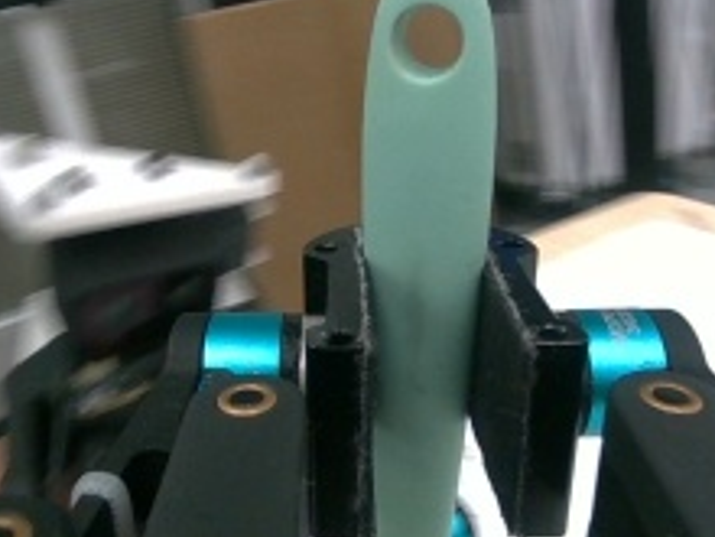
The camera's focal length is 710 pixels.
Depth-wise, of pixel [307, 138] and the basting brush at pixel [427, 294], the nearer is the basting brush at pixel [427, 294].
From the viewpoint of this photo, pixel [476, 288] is 95 millimetres away.
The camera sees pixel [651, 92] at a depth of 1370 millimetres.
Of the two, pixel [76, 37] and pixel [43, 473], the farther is pixel [76, 37].
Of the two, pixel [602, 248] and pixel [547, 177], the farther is pixel [547, 177].
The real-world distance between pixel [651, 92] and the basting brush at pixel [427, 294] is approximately 1434 millimetres.
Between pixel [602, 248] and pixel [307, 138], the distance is 1353 millimetres.
